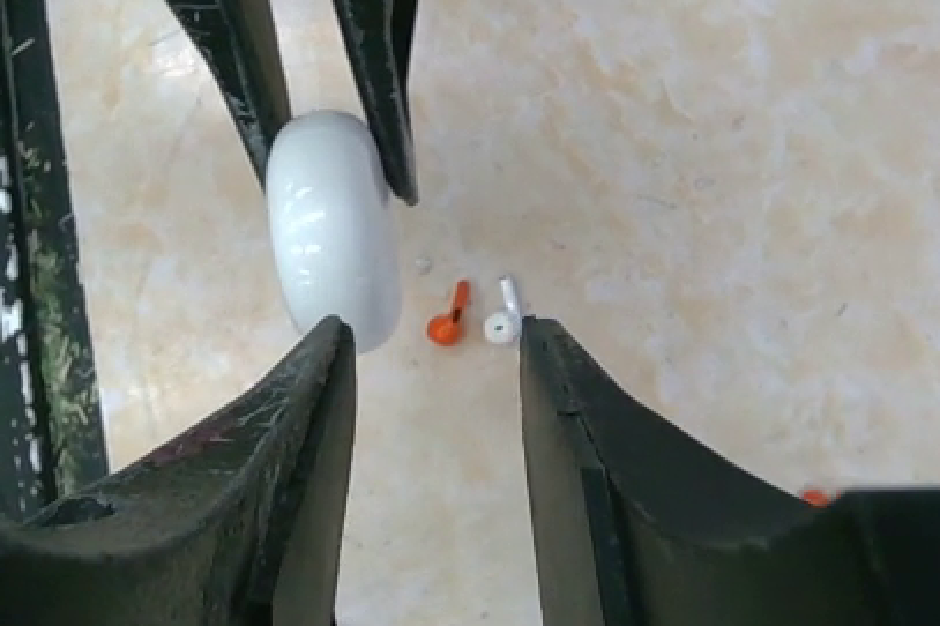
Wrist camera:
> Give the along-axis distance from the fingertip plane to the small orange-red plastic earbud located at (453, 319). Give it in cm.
15.4 centimetres
